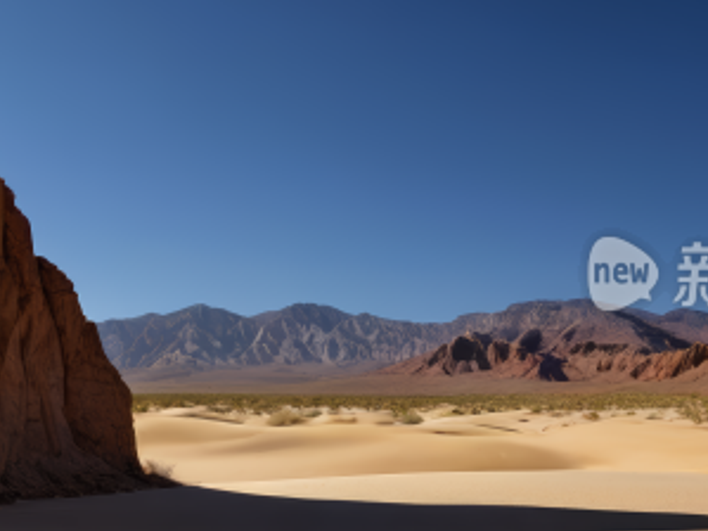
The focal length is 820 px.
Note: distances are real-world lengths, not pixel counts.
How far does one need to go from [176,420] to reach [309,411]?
74.2 ft

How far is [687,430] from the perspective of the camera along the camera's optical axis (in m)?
34.4

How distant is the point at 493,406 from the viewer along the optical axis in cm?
6442

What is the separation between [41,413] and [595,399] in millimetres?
61519

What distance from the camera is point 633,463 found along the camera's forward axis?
27366 millimetres

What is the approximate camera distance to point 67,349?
1480 cm

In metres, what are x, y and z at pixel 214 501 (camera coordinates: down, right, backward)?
(3.92, -2.37, -13.40)

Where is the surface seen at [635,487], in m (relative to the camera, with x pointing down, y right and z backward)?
(4.34, 5.19, -17.65)

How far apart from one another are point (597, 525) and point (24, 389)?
8.53 meters

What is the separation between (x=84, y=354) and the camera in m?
15.1

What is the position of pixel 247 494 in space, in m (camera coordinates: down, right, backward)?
(4.24, -2.04, -15.08)

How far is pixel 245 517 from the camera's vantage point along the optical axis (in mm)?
11141

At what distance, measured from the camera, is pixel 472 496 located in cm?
1516

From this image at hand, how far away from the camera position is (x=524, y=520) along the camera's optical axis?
11680mm

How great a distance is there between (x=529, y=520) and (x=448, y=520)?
1.08 m

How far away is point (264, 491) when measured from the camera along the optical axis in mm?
15888
